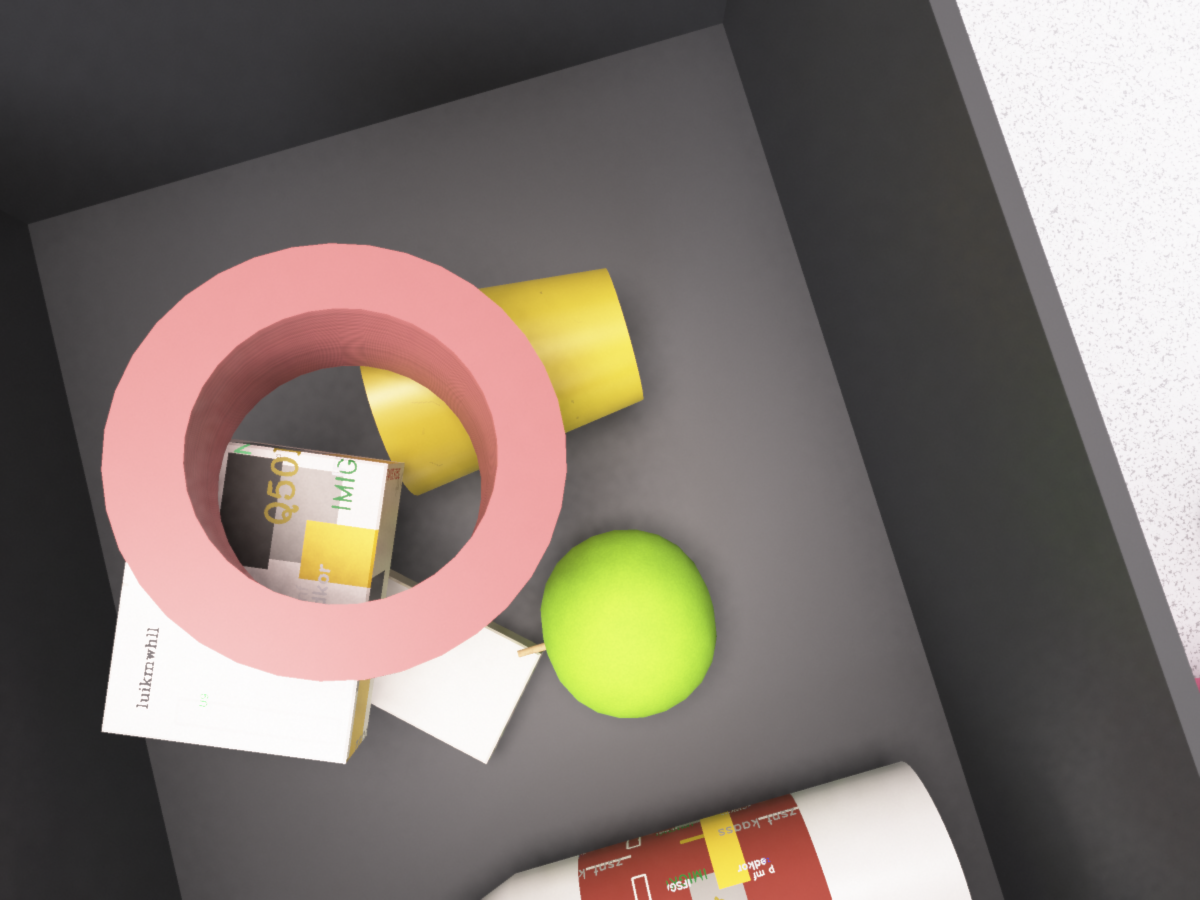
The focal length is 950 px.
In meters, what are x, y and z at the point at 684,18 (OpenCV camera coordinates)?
(0.033, -0.167, 0.370)

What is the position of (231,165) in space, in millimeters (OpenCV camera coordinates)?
(-147, -114, 381)

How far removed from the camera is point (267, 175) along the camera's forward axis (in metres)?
0.380

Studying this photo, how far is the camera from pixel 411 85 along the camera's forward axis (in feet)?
1.185

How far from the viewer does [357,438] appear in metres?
0.368

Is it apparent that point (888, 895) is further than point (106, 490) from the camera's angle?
Yes

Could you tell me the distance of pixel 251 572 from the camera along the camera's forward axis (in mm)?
279

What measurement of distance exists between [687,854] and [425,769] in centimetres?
10.5

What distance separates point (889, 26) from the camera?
229 millimetres

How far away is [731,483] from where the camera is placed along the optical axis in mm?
362

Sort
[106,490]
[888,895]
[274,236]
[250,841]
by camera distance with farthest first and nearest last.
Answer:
[274,236], [250,841], [888,895], [106,490]

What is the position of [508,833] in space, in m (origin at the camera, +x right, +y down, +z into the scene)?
(-0.034, 0.141, 0.351)

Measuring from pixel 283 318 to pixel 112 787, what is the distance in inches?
7.66

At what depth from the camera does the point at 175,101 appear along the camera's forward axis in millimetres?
328

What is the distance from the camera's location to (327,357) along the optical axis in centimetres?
28.1

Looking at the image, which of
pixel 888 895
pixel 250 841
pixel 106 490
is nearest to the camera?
pixel 106 490

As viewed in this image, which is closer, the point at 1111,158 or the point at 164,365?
the point at 164,365

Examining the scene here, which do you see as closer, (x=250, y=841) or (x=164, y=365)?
(x=164, y=365)

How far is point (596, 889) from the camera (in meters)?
0.303

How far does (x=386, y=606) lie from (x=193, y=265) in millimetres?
213

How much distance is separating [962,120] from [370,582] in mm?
197

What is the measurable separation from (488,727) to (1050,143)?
31.0cm

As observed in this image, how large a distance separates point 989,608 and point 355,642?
0.579ft
